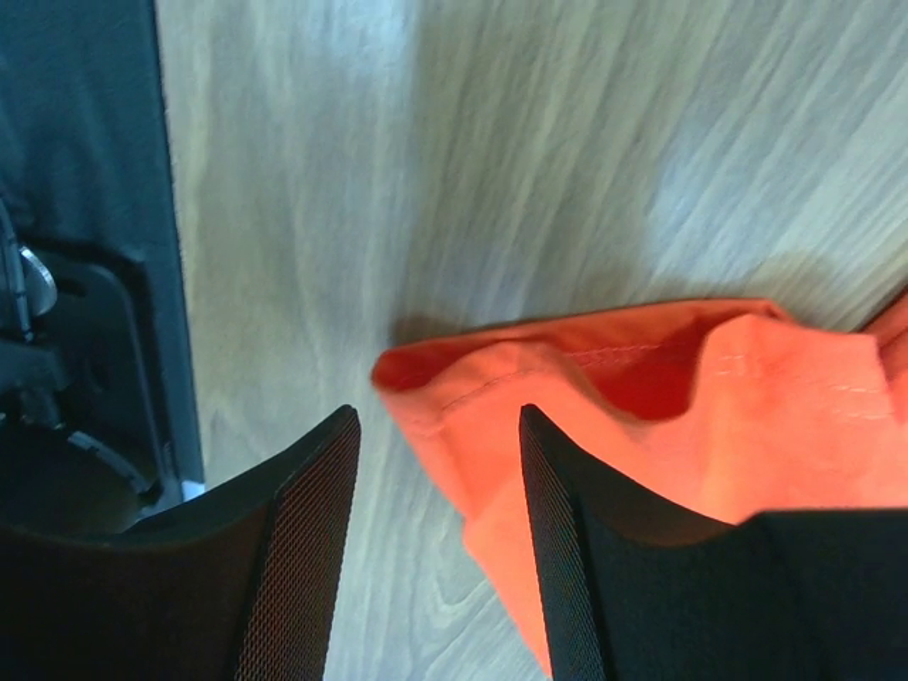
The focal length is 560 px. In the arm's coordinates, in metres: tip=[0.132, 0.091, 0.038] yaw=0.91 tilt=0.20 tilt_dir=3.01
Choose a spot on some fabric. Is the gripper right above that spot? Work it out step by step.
Fabric: at (735, 410)
Spot straight below the gripper: (440, 399)
Error right in the image ≈ 0.079 m
Error up in the image ≈ 0.002 m
Image right, in the arm's axes = (cos(yaw), sin(yaw)) = (cos(0.91), sin(0.91)) = (0.614, 0.790)
Image up, in the arm's axes = (-sin(yaw), cos(yaw)) = (-0.790, 0.614)
Move = error right × image right + error up × image up = 0.079 × (0.614, 0.790) + 0.002 × (-0.790, 0.614) = (0.047, 0.064) m
New position = tip + move = (0.132, 0.091) + (0.047, 0.064) = (0.179, 0.155) m
Length of the move = √(0.047² + 0.064²) = 0.079 m
Lined up (within 0.02 m)? 0.079 ≥ 0.02, so no
